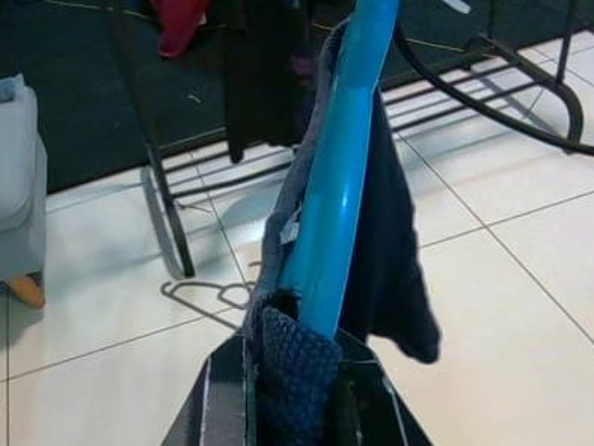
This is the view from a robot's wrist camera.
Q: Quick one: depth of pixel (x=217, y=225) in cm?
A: 151.7 cm
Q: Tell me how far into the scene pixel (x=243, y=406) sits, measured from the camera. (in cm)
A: 7.6 cm
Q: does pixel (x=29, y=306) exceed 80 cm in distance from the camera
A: yes
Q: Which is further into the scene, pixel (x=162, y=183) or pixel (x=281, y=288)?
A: pixel (x=162, y=183)
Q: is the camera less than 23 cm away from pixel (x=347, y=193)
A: yes
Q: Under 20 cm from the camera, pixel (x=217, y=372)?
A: yes
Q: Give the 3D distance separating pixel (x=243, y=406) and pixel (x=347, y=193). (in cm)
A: 4.0 cm
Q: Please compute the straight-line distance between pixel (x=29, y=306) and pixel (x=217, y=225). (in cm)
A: 48.8 cm
